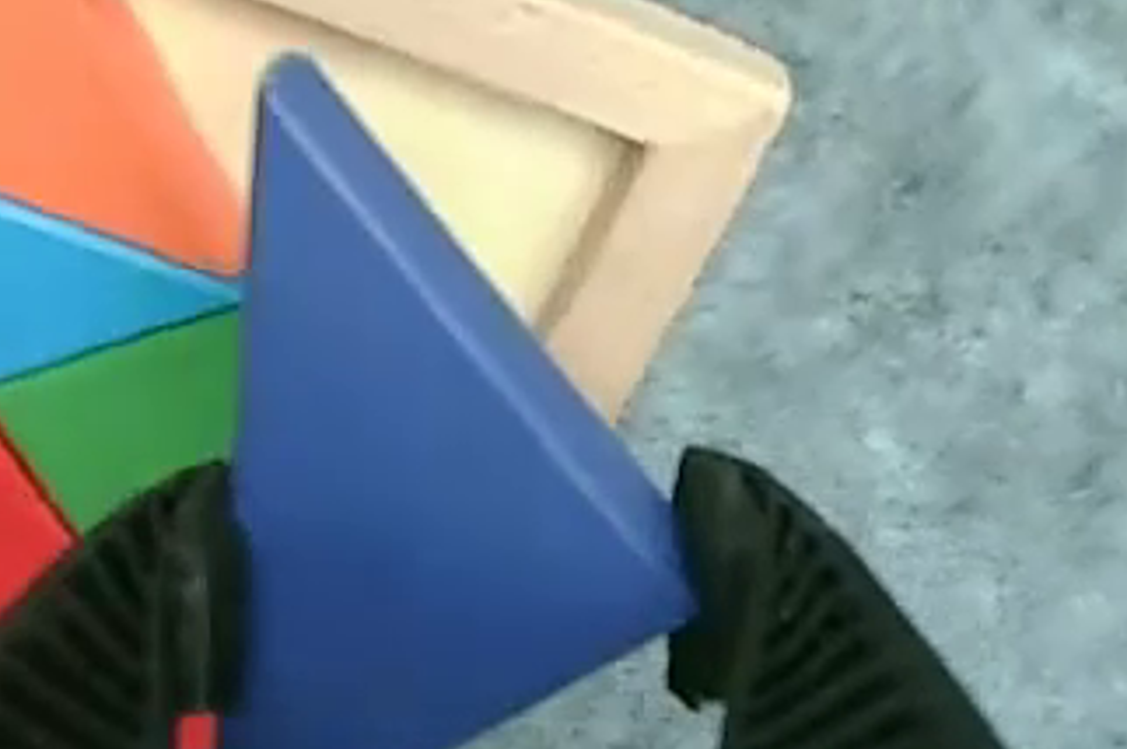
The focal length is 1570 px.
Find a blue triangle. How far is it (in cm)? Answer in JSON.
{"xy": [463, 544], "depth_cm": 11.8}
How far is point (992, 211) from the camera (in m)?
0.15
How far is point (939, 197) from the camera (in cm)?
15.4
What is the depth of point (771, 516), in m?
0.12
